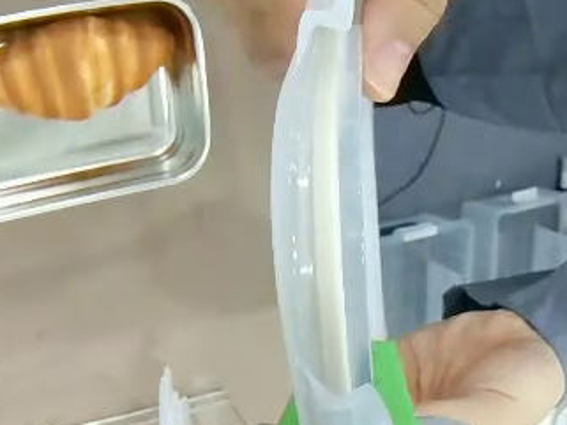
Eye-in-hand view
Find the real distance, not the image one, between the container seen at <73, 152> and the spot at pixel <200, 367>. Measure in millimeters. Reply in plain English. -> The segment joining the container seen at <73, 152> and the spot at pixel <200, 367> has a length of 206 millimeters.
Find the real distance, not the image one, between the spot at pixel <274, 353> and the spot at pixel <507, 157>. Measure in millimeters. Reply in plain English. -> The segment joining the spot at pixel <274, 353> and the spot at pixel <507, 157> has a length of 1450 millimeters.
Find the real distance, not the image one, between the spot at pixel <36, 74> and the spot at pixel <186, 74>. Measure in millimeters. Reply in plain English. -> The segment joining the spot at pixel <36, 74> and the spot at pixel <186, 74> has a length of 113 millimeters.
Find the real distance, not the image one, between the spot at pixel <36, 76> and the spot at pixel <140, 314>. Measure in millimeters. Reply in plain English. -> The segment joining the spot at pixel <36, 76> and the spot at pixel <140, 314> has a length of 200 millimeters.
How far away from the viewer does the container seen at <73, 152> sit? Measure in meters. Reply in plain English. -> The range from the camera to the container seen at <73, 152> is 0.45 meters.
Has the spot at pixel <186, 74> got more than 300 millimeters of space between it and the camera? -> Yes.
